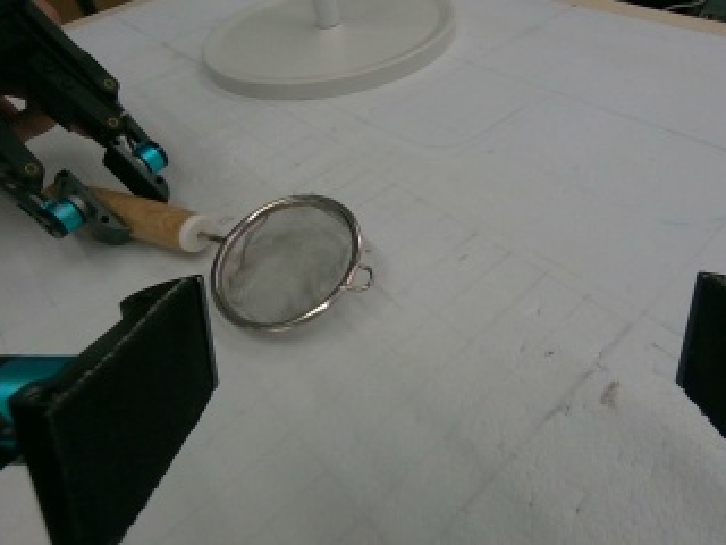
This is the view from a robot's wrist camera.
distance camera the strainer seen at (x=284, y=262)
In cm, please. 23.5 cm
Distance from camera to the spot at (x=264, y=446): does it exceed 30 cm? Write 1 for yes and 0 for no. 0
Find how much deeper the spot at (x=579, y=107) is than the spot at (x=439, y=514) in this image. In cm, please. 13.9 cm
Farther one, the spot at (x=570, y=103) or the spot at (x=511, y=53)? the spot at (x=511, y=53)
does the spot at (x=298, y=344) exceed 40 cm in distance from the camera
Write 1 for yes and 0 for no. 0
